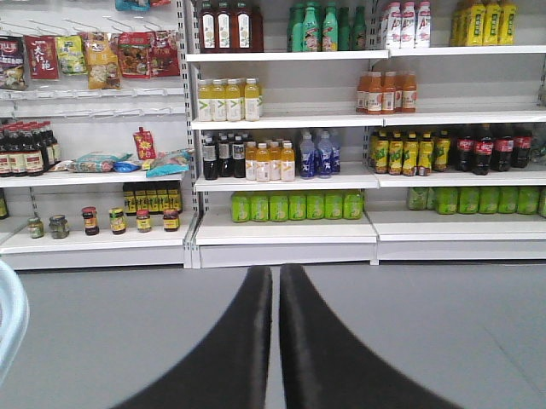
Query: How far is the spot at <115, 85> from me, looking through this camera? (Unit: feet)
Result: It's 7.1ft away.
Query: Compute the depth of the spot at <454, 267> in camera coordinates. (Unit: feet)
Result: 6.7ft, roughly.
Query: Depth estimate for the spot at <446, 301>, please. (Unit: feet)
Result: Roughly 5.9ft.
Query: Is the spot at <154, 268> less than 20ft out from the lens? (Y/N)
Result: Y.
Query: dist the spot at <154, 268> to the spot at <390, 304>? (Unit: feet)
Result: Just about 3.7ft.
